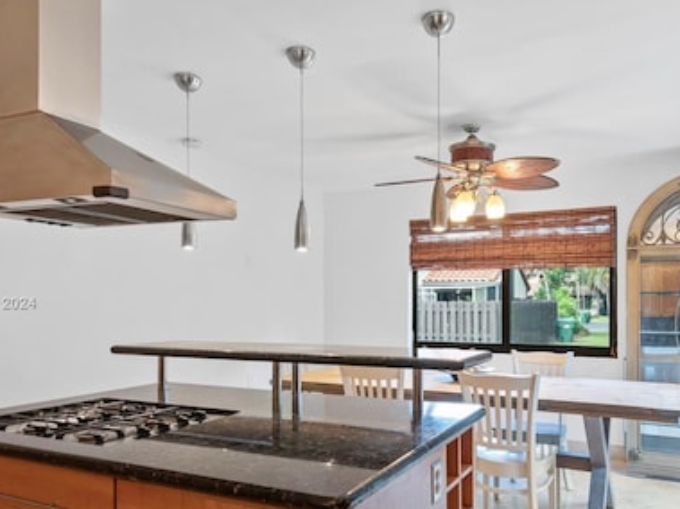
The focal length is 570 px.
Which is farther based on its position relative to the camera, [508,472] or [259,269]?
[259,269]

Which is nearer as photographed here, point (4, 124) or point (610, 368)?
point (4, 124)

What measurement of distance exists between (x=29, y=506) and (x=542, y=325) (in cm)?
407

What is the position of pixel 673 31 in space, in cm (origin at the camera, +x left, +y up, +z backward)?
(-136, 90, -231)

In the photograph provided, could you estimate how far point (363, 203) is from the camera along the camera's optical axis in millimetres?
5543

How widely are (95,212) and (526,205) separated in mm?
3606

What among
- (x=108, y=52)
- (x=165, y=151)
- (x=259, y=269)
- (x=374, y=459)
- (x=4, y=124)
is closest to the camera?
(x=374, y=459)

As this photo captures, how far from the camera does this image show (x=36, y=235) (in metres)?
3.29

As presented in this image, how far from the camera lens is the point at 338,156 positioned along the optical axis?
4.39m

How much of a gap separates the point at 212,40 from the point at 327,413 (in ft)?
5.32

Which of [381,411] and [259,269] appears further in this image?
[259,269]

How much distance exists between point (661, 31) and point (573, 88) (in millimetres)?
624

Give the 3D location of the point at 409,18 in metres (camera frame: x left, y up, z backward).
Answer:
(-0.27, 0.89, -2.25)

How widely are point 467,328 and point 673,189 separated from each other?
1982 mm

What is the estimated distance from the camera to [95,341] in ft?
11.6

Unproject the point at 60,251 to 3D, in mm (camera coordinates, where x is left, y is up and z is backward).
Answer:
(1583, 2, -3396)

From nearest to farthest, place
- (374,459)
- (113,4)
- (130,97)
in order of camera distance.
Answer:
(374,459)
(113,4)
(130,97)

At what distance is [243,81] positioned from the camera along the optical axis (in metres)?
2.98

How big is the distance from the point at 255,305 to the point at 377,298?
3.99 feet

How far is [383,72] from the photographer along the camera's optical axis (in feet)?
9.15

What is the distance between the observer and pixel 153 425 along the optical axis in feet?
5.90

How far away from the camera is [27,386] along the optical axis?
10.4 ft

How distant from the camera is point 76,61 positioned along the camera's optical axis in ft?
6.35
